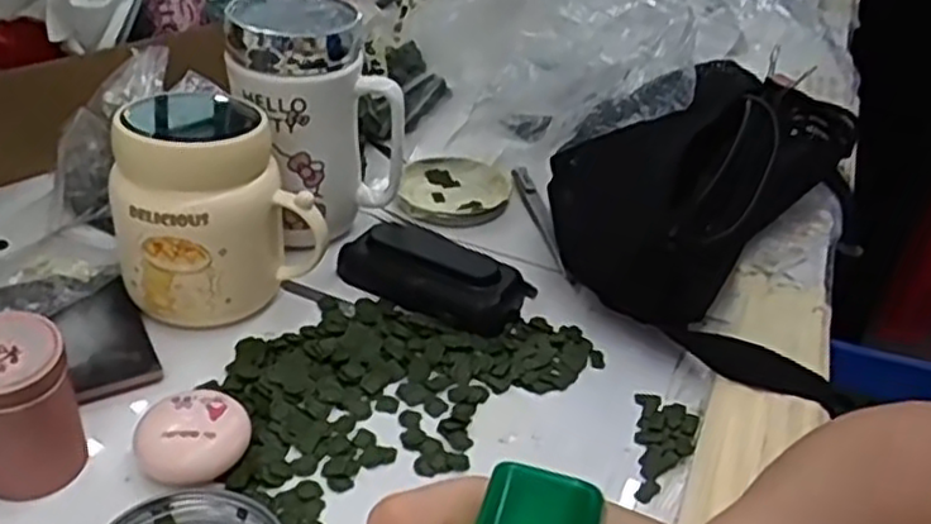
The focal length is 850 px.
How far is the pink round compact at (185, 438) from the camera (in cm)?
38.3
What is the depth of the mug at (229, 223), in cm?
46.4
